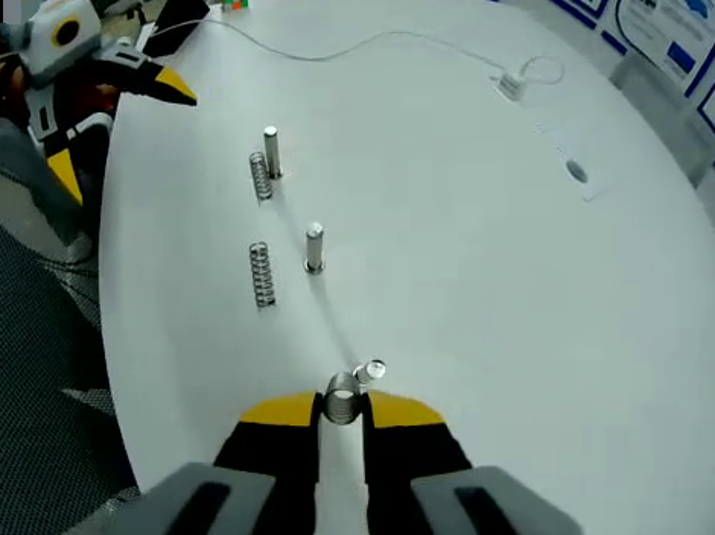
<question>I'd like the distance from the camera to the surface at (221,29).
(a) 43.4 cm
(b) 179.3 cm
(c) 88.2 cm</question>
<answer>a</answer>
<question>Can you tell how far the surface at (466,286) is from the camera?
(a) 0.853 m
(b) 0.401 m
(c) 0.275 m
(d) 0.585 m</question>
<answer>c</answer>
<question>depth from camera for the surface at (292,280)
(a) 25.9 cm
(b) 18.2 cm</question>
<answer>a</answer>
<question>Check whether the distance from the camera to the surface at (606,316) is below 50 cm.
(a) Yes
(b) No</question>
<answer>a</answer>
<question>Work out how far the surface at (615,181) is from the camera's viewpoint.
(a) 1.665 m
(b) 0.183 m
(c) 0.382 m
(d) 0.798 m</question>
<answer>c</answer>
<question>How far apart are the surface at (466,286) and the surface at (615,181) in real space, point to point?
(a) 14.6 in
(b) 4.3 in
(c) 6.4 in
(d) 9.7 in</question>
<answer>a</answer>
